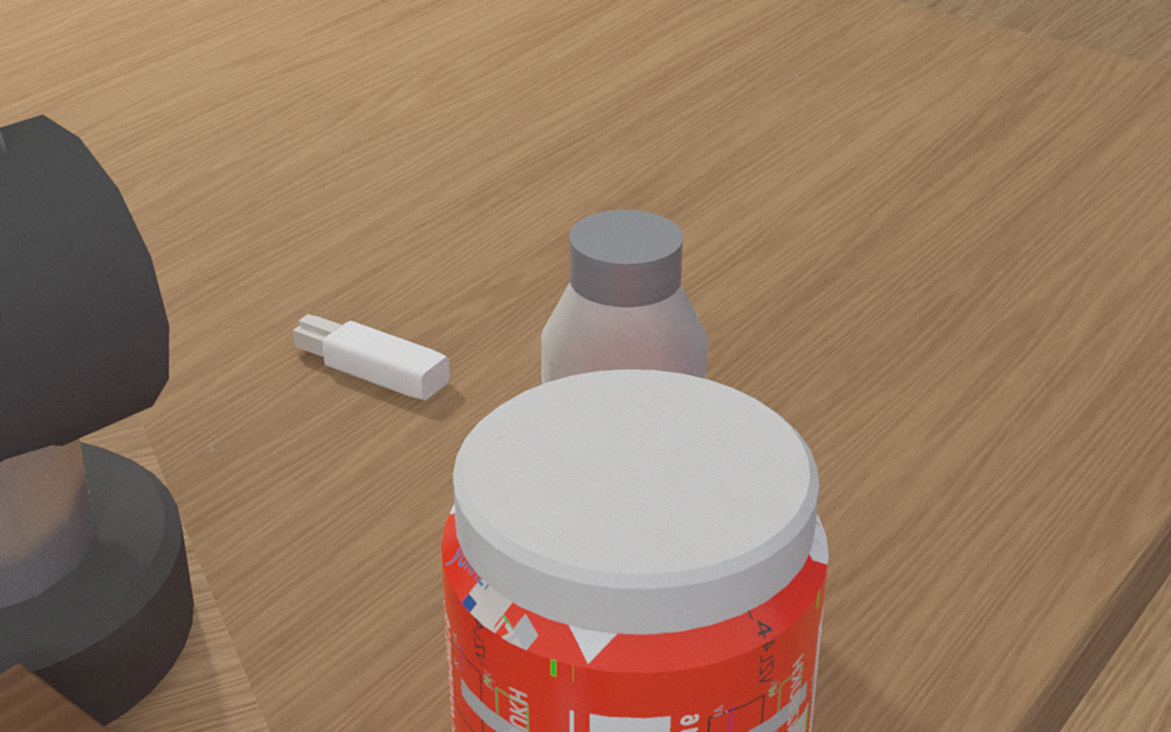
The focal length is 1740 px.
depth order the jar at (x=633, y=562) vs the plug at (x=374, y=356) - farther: plug
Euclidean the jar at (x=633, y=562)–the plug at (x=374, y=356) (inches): 10.5
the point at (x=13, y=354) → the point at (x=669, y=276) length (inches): 6.5
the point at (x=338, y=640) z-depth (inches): 18.8
